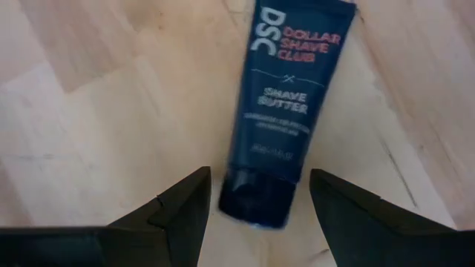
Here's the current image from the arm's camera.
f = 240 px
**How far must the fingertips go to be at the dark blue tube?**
Right now, the dark blue tube is 0.035 metres from the gripper tips.

